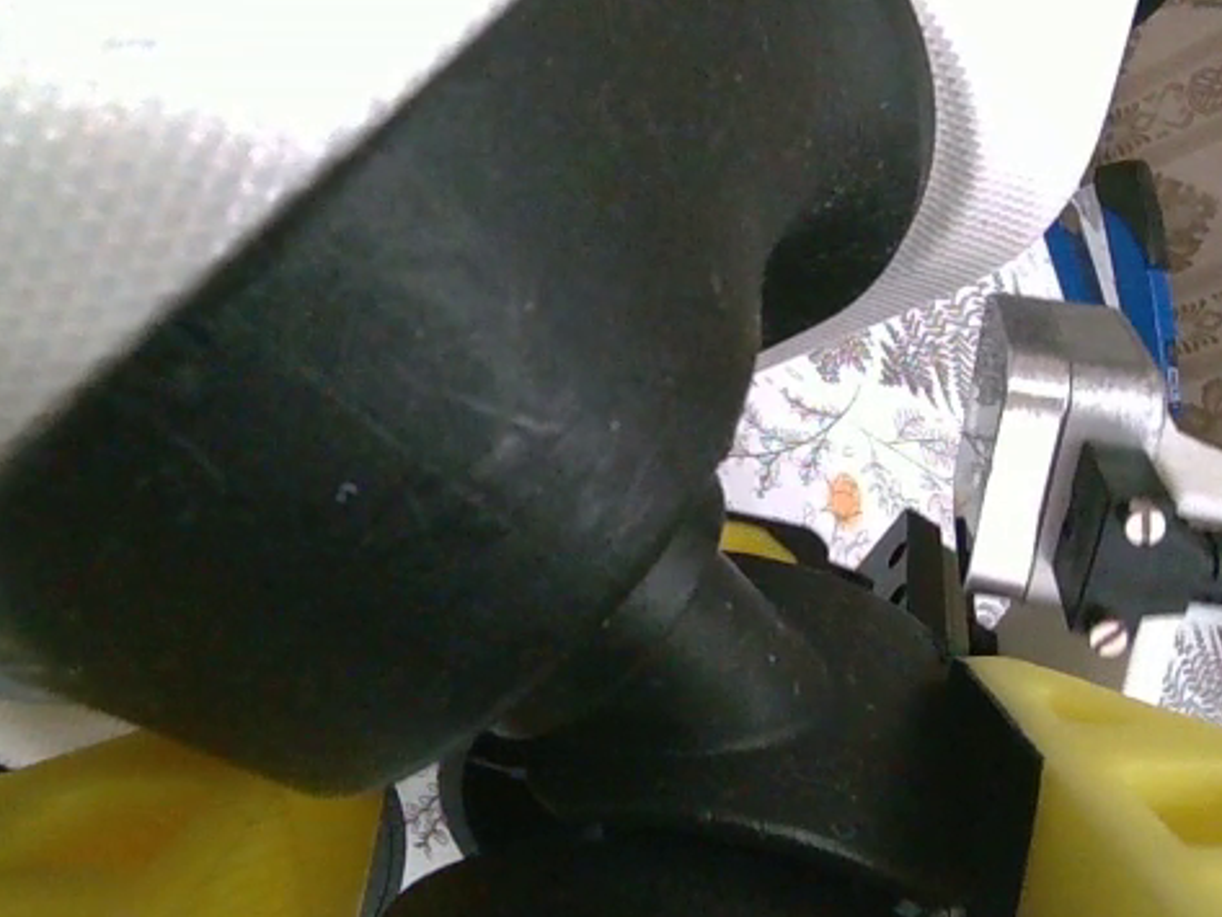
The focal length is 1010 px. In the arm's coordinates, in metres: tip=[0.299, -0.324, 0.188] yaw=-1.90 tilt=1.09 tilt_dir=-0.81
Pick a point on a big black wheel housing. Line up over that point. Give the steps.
Big black wheel housing: at (455, 347)
Going straight down, the gripper lands at: (663, 716)
Error right in the picture: about -0.045 m
Error up in the picture: about 0.010 m
Picture right, in the arm's axes = (cos(yaw), sin(yaw)) = (cos(-1.90), sin(-1.90)) = (-0.323, -0.946)
Picture up, in the arm's axes = (-sin(yaw), cos(yaw)) = (0.946, -0.323)
Move = error right * picture right + error up * picture up = -0.045 * (-0.323, -0.946) + 0.010 * (0.946, -0.323) = (0.024, 0.039) m
New position = tip + move = (0.299, -0.324) + (0.024, 0.039) = (0.323, -0.285) m
Distance to move = sqrt(0.024^2 + 0.039^2) = 0.046 m
Lined up already (within 0.02 m)? 0.046 >= 0.02, so no
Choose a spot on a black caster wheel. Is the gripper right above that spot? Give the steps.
Black caster wheel: at (688, 758)
Going straight down, the gripper lands at: (663, 716)
Error right in the picture: about -0.012 m (measured in the arm's xy plane; from this camera angle, the point appears right of the landing spot)
Error up in the picture: about -0.005 m
Picture right, in the arm's axes = (cos(yaw), sin(yaw)) = (cos(-1.90), sin(-1.90)) = (-0.323, -0.946)
Picture up, in the arm's axes = (-sin(yaw), cos(yaw)) = (0.946, -0.323)
Move = error right * picture right + error up * picture up = -0.012 * (-0.323, -0.946) + (-0.005) * (0.946, -0.323) = (-0.001, 0.013) m
New position = tip + move = (0.299, -0.324) + (-0.001, 0.013) = (0.298, -0.311) m
Distance to move = sqrt((-0.001)^2 + 0.013^2) = 0.013 m
Lined up (within 0.02 m)? 0.013 < 0.02, so yes
